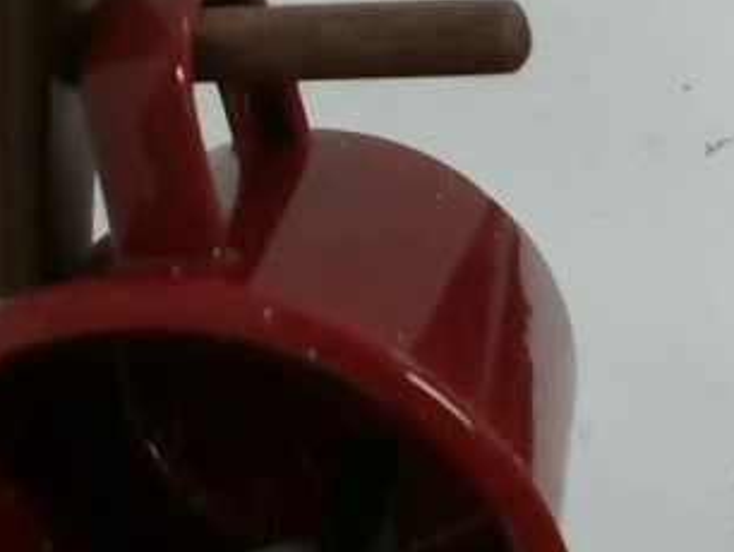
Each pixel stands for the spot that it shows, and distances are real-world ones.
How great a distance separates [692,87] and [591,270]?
103 millimetres

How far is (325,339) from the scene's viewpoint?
17.4 centimetres

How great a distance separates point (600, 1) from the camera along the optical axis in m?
0.578

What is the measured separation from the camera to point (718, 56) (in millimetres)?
577

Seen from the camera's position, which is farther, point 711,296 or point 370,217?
point 711,296

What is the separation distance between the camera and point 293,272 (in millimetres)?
183

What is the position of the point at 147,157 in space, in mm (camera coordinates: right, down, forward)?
(-27, -15, 180)

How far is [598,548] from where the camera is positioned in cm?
45.7

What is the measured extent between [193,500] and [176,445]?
0.036 feet

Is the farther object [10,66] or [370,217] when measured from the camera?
[370,217]

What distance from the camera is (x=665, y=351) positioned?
50.0 cm

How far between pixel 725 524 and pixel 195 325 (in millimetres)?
339

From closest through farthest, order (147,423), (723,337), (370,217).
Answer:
(370,217), (147,423), (723,337)

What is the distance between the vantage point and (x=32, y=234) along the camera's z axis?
20.6 centimetres

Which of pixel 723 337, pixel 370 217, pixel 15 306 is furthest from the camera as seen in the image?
pixel 723 337

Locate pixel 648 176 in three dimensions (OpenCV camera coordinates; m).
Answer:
(0.106, -0.037, 0.538)

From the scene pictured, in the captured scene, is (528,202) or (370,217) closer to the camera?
(370,217)

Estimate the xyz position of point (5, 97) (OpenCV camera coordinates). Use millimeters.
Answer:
(-45, -22, 186)

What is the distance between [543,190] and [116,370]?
31.0 cm

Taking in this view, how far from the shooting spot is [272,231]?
194mm

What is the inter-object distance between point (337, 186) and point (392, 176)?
11 mm

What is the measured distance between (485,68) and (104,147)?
48 millimetres

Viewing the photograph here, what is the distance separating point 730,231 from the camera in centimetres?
53.3
